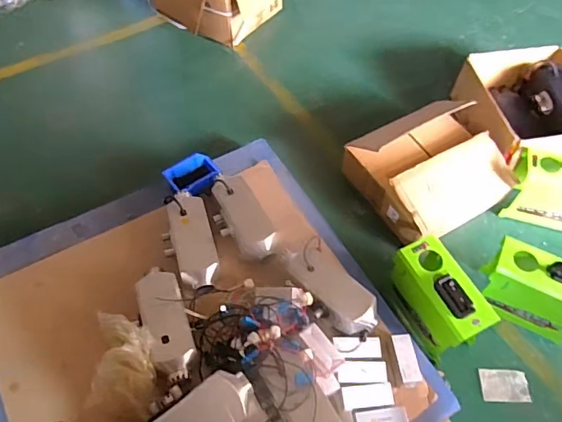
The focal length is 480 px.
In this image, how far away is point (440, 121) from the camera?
5.620ft

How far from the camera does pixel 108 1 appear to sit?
253.4 centimetres

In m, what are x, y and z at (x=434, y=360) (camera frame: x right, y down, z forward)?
(0.462, 0.450, 1.424)

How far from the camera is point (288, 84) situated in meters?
2.216

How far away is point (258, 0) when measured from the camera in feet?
7.057

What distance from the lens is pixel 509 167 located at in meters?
1.661

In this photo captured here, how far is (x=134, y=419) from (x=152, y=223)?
2.113 ft

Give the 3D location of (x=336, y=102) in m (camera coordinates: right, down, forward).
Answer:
(0.223, -0.434, 1.903)

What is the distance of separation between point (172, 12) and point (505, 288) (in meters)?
1.726

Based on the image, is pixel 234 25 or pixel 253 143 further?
pixel 234 25

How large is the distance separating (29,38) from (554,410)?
2705mm

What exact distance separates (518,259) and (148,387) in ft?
3.589

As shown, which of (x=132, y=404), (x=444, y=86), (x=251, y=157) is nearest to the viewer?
(x=132, y=404)

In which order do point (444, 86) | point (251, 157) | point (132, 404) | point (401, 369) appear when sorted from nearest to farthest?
1. point (132, 404)
2. point (401, 369)
3. point (251, 157)
4. point (444, 86)

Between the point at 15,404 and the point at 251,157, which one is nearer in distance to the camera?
the point at 15,404

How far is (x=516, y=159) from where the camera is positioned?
1650mm

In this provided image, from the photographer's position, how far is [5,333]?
52.12 inches

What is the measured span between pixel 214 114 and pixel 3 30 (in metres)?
1.285

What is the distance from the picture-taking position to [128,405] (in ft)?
3.842

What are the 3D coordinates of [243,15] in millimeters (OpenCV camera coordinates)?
(-167, -868, 2124)

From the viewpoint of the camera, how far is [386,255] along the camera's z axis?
5.651ft

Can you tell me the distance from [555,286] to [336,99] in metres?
1.045

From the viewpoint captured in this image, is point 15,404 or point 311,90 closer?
point 15,404
